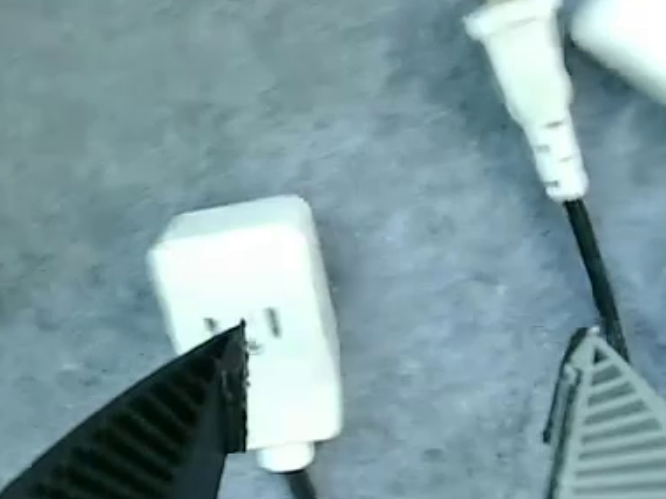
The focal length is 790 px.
Q1. which one closer to camera, the surface at (25,407) or the surface at (467,90)?
(A) the surface at (467,90) (B) the surface at (25,407)
A1. (A)

Q2. What depth does the camera see the surface at (468,422) at?
(A) 169.0 centimetres (B) 78.8 centimetres (C) 17.1 centimetres (D) 36.7 centimetres
A2. (C)

Q3. What distance is the surface at (251,158) from the camera at?
(A) 29.6 centimetres (B) 16.0 centimetres
A3. (B)

Q4. More than 30 centimetres between the camera and the surface at (165,56)?
(A) No (B) Yes
A4. (A)

Q5. Judge whether the surface at (458,382) lies more than 30 centimetres away from the camera.
(A) Yes (B) No
A5. (B)

Q6. How far is the surface at (339,342) from where the picture was taken?
(A) 32.8 centimetres (B) 16.7 centimetres (C) 8.5 centimetres
A6. (B)

